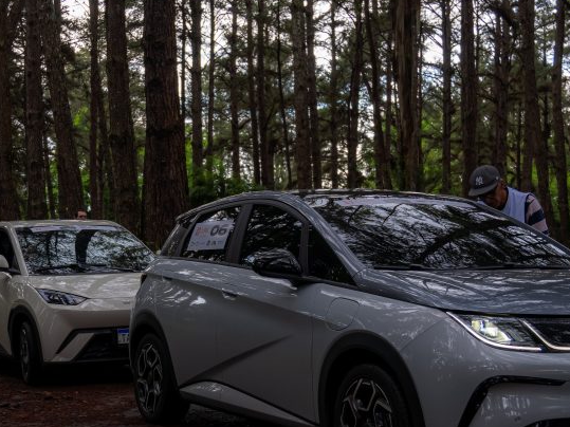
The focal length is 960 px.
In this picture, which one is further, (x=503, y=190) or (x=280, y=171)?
(x=280, y=171)

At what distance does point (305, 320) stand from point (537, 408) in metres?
1.57

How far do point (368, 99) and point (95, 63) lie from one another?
13.5m

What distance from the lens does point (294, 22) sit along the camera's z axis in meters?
20.4

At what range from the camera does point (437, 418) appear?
4727 millimetres

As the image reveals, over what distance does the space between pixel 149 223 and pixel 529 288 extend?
8.73 metres

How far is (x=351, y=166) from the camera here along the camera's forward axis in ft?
121

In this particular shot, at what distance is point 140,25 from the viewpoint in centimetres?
3497

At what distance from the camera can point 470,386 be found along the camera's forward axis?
4633 mm

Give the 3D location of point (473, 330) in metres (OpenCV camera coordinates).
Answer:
(0.92, 0.57, 4.75)

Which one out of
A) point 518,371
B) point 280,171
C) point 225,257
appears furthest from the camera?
point 280,171

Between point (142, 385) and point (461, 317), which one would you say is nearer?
point (461, 317)

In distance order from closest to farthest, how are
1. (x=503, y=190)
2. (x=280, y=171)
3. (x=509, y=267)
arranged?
(x=509, y=267) → (x=503, y=190) → (x=280, y=171)

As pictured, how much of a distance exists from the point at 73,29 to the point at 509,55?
16.7m

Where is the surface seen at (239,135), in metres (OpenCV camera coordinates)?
(-2.07, -3.51, 43.54)

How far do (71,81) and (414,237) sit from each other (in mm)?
37137

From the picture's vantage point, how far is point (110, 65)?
1550 centimetres

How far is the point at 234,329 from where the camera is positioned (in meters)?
6.44

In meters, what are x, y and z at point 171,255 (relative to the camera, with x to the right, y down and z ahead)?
(-0.93, 0.34, 7.80)

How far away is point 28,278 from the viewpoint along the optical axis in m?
10.3

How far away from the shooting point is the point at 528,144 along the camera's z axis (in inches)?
1192

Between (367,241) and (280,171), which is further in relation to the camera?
(280,171)

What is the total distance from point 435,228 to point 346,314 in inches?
42.3
